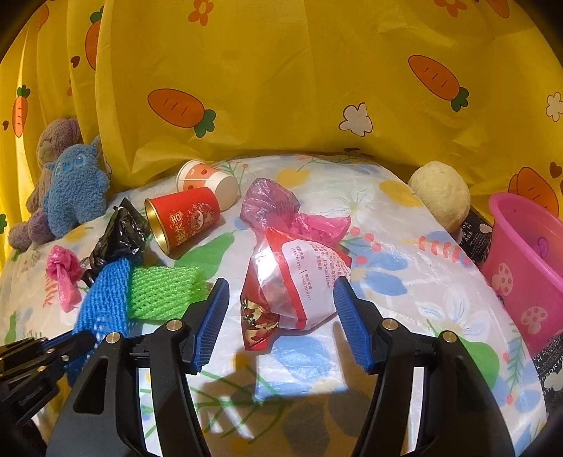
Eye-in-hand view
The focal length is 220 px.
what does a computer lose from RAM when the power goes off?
Ordinary RAM is volatile, so everything stored in it is lost.
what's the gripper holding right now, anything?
Nothing that I can see.
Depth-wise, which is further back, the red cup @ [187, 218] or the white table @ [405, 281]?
red cup
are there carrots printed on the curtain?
Yes, orange carrots.
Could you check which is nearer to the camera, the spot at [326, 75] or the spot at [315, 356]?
spot at [315, 356]
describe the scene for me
Crumpled wrappers, cups and soft toys sit on a floral-patterned surface in front of a yellow curtain, with a pink bin on the right and black gripper fingers in the foreground.
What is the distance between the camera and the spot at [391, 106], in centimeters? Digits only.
32
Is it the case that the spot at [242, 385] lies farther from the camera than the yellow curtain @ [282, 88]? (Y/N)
N
